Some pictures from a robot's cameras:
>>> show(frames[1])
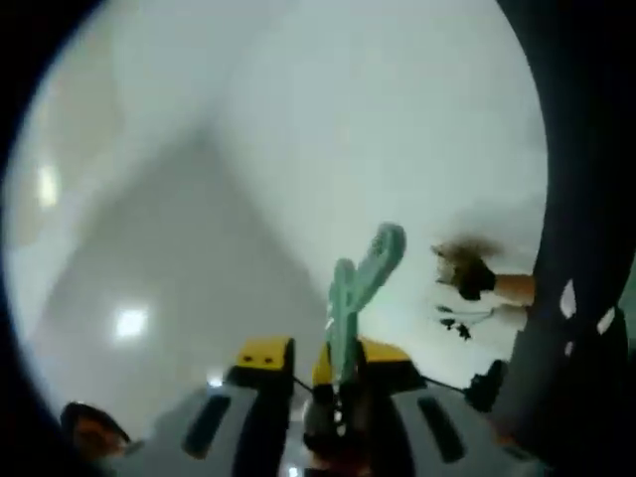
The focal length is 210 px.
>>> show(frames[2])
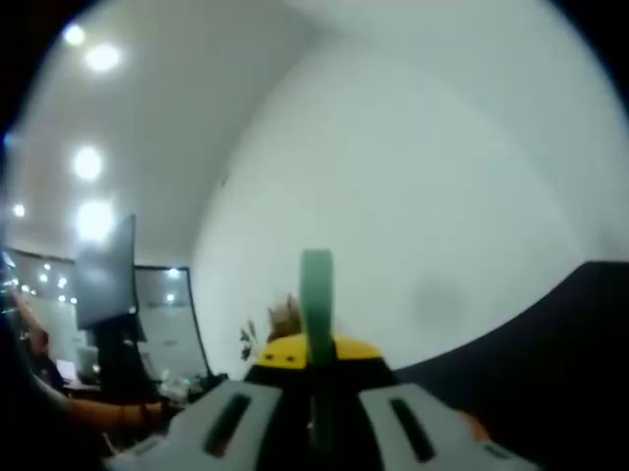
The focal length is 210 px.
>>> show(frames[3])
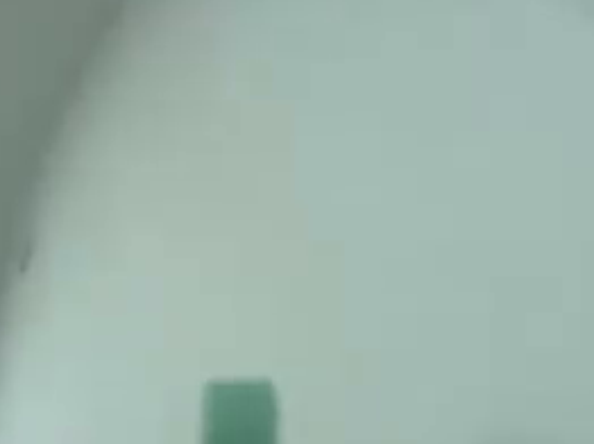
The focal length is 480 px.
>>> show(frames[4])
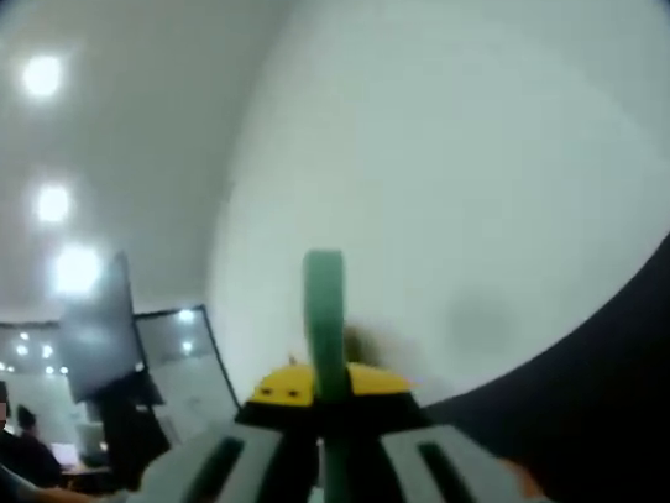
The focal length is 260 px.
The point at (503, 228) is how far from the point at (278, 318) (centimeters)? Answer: Approximately 101 centimeters.
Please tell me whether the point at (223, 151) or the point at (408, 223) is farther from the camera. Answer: It would be the point at (223, 151).
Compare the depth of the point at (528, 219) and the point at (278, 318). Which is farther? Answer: The point at (278, 318) lies farther out.
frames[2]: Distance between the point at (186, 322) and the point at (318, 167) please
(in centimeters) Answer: Somewhere around 246 centimeters.
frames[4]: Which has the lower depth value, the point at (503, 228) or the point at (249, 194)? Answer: The point at (503, 228).
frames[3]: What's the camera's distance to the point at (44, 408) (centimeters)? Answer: Its depth is about 126 centimeters.
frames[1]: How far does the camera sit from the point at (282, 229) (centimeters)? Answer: Roughly 144 centimeters.
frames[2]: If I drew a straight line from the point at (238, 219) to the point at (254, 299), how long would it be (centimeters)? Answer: I'd say 52 centimeters.
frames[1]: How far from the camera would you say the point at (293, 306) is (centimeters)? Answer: Roughly 185 centimeters.
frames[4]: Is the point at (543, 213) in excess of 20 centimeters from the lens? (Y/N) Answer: Y
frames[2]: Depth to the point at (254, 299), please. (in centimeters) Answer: Roughly 104 centimeters.
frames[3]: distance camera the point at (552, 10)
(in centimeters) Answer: Its depth is about 48 centimeters.
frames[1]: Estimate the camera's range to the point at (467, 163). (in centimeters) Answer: About 41 centimeters from the camera.
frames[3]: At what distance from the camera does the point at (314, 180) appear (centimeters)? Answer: Close to 69 centimeters.
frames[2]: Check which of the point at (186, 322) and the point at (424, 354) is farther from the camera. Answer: The point at (186, 322) is the farther one.
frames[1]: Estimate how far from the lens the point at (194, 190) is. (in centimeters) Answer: Estimated at 126 centimeters.
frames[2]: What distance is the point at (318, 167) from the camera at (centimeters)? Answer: About 76 centimeters.
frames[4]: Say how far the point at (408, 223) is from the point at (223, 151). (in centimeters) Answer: It's about 144 centimeters.
